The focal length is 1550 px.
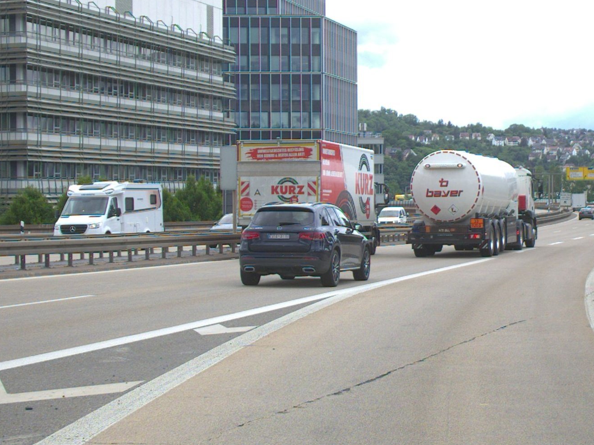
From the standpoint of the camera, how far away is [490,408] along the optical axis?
40.1 feet

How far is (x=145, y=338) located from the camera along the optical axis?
18.1 m

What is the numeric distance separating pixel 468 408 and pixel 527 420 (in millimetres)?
784

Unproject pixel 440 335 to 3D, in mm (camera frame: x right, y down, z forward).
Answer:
(1771, 1381, 18958)

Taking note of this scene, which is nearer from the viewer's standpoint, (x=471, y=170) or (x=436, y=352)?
(x=436, y=352)

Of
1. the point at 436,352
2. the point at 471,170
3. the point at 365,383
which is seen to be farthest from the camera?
the point at 471,170

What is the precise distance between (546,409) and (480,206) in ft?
116

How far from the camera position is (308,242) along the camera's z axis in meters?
28.3

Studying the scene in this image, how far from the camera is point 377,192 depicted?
50175 millimetres

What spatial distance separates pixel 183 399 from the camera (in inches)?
492

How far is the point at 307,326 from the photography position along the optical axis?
2009 centimetres

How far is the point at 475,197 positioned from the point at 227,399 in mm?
35467

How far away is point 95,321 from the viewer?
796 inches

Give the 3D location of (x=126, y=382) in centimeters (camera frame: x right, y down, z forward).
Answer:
(-149, 139, 1363)

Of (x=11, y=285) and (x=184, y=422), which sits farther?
(x=11, y=285)

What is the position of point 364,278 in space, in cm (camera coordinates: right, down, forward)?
(139, 115, 3192)

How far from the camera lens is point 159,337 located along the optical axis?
18.2 m

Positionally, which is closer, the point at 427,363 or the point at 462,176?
the point at 427,363

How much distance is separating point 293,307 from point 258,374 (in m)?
9.32

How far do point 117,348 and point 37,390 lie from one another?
150 inches

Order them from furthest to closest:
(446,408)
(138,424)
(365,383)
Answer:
1. (365,383)
2. (446,408)
3. (138,424)

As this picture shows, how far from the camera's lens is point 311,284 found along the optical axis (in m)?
29.6

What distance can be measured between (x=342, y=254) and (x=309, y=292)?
2.36 metres
